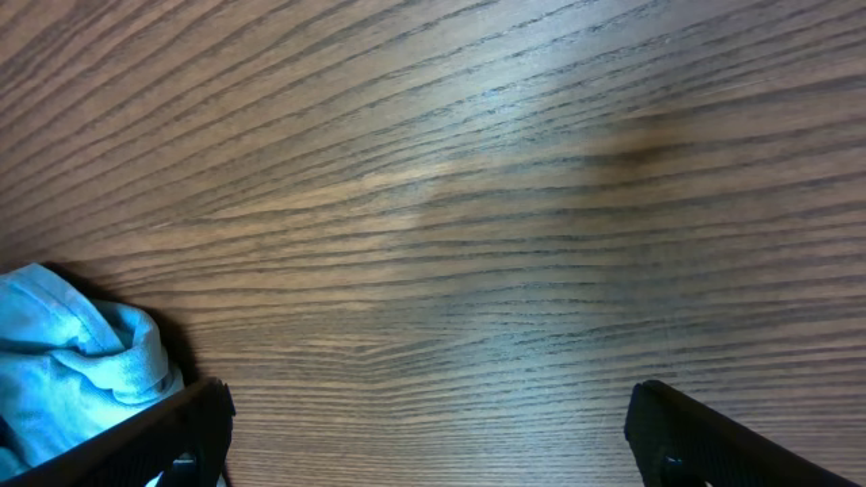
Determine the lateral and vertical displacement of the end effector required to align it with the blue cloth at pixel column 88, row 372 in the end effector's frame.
left 0.162 m, down 0.071 m
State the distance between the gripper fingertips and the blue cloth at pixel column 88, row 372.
0.198 m
